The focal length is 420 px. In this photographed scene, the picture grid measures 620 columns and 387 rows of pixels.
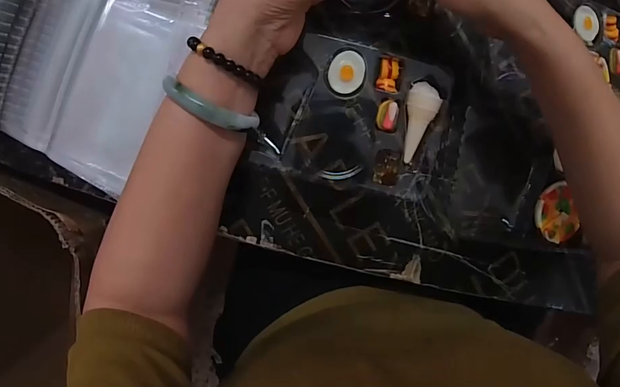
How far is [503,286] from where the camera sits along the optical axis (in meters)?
0.365

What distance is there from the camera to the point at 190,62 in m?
0.249

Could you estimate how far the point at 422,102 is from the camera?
323 mm

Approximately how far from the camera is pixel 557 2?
1.072 ft

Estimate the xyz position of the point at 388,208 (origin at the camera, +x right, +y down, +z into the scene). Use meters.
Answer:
(0.068, 0.013, 0.358)

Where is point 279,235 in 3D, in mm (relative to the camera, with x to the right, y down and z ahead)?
(-26, 36, 363)

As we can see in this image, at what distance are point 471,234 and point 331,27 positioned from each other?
0.733ft

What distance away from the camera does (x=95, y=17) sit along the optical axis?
32.6 cm

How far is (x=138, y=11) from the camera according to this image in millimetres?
333

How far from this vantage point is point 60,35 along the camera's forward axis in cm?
32.7

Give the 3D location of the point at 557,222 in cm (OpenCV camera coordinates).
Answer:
(22.8, 2.8, 33.6)

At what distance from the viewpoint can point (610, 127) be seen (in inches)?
8.43

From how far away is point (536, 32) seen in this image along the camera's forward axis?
21.3 cm
